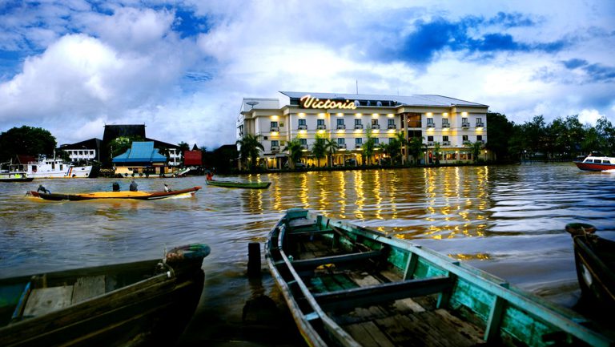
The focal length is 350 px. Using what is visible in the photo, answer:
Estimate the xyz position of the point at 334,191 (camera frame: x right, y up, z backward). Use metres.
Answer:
(1.68, -1.16, -22.05)

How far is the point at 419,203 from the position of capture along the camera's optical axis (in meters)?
15.0

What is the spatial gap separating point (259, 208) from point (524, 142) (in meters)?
68.1

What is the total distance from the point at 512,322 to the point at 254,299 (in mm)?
3193

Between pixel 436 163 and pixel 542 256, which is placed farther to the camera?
pixel 436 163

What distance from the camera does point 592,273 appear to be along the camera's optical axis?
3.85 m

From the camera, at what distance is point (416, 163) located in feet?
206

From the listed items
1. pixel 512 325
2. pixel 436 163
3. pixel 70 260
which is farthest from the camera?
pixel 436 163

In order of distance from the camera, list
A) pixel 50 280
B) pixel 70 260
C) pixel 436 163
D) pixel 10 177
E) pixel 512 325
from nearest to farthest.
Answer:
1. pixel 512 325
2. pixel 50 280
3. pixel 70 260
4. pixel 10 177
5. pixel 436 163

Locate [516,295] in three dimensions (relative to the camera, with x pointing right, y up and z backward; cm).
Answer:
(170, -99, -286)

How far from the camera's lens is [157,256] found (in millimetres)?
8258

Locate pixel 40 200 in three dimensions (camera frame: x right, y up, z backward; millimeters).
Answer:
(-16674, -1700, -21922)

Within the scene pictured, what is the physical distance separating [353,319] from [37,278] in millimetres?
6394

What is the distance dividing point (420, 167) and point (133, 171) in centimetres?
4866

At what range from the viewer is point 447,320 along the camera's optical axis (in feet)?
11.7

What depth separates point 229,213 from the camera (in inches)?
581

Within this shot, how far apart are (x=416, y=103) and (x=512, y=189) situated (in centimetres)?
5139

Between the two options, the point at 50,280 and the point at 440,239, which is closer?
the point at 50,280

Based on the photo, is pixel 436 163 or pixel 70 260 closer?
pixel 70 260

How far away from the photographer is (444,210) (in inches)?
508

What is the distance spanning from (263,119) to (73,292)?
5567 centimetres

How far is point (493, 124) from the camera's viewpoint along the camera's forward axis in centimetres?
7525

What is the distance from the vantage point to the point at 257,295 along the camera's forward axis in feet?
18.2
